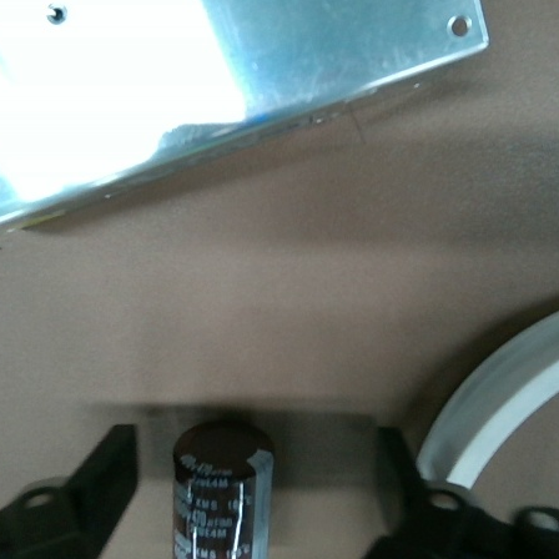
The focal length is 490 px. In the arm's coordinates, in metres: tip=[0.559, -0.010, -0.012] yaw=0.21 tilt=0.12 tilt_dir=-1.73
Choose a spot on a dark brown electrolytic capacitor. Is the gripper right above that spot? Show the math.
Dark brown electrolytic capacitor: at (222, 495)
Going straight down, the gripper lands at: (255, 460)
Offset right in the image ≈ -0.006 m
Offset up in the image ≈ 0.009 m (as if seen from straight overhead; perspective puts the point's pixel below the landing spot)
Image right, in the arm's axes = (cos(yaw), sin(yaw)) = (cos(0.21), sin(0.21)) = (0.978, 0.208)
Image up, in the arm's axes = (-sin(yaw), cos(yaw)) = (-0.208, 0.978)
Move = offset right × image right + offset up × image up = -0.006 × (0.978, 0.208) + 0.009 × (-0.208, 0.978) = (-0.008, 0.008) m
New position = tip + move = (0.559, -0.010) + (-0.008, 0.008) = (0.551, -0.002) m
Distance to move = √((-0.008)² + 0.008²) = 0.011 m
Lined up (within 0.02 m)? 0.011 < 0.02, so yes
